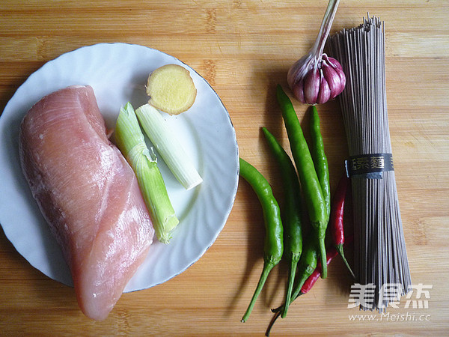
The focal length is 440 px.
<question>how far between the bundle of soba noodles at (372,167) and the point at (270,43)
(in cm) Round it. Just the number.</question>
<answer>13</answer>
<question>The bundle of soba noodles closer than 50 cm to the lens? True or false?</question>
<answer>true</answer>
<question>From the camera, how far is the raw chicken breast? (in cm) Round it. Just the number.</question>
<answer>30</answer>
<question>camera to the point at (440,27) distance pls
(in cm) Round it. Just the number.</question>
<answer>36</answer>
